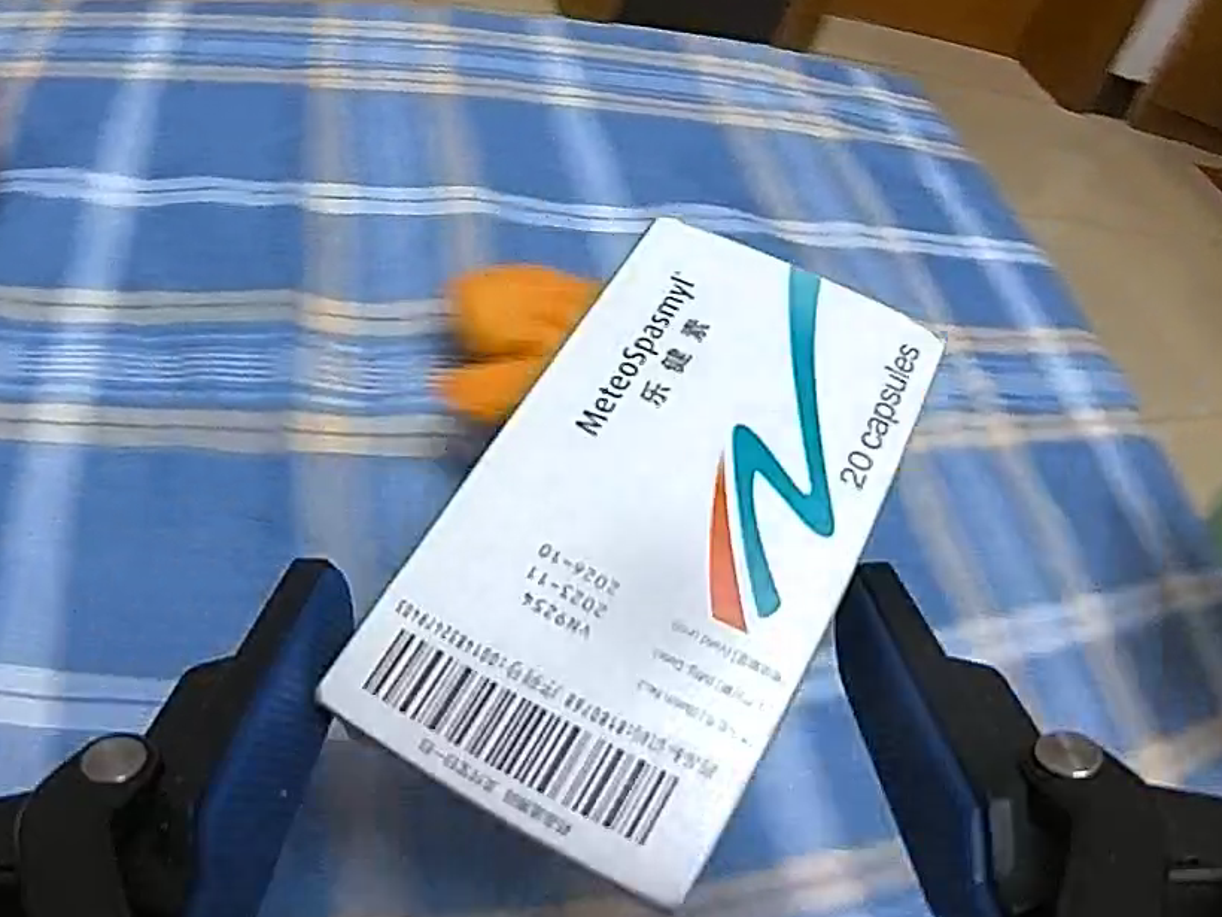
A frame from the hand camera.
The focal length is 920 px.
Input: How wide is the box seen at (x=593, y=647) from the gripper's point of view, in cm?
Output: 4.7 centimetres
Input: How far away does the box seen at (x=593, y=647) sit from the point where this was shot, in cm?
Output: 10.0 centimetres
